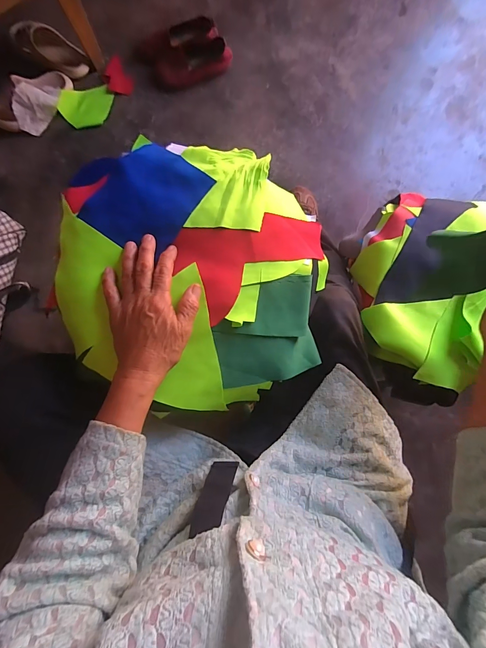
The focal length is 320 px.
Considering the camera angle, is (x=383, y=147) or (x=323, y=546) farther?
(x=383, y=147)

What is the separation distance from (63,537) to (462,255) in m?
0.51

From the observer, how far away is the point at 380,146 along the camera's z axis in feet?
3.05

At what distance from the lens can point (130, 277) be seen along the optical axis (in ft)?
1.21

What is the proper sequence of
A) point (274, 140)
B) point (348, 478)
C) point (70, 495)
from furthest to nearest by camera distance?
1. point (274, 140)
2. point (348, 478)
3. point (70, 495)

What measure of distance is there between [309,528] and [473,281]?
0.33 metres

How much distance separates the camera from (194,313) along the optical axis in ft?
1.19

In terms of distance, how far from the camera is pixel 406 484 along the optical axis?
0.42 metres

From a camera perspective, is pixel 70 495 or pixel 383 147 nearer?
pixel 70 495

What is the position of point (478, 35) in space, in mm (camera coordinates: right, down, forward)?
(749, -920, 1006)

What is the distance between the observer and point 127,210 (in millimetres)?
395

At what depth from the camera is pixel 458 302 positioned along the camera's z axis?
52.4cm

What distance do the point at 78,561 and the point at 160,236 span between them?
0.34 meters

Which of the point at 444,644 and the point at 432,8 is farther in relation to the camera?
the point at 432,8

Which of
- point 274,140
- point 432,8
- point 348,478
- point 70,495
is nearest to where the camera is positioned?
point 70,495

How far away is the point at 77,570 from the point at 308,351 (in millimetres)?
340

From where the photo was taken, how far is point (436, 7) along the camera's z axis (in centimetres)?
100.2

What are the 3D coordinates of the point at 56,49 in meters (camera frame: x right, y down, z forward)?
(-0.501, -0.737, 0.850)

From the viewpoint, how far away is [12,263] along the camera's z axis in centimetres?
79.1

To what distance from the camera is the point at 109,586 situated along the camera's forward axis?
0.914ft

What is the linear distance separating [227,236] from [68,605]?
37.8cm

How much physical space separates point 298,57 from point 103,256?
37.35 inches

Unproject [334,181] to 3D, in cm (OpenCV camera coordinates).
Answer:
(26.4, -41.2, 91.3)
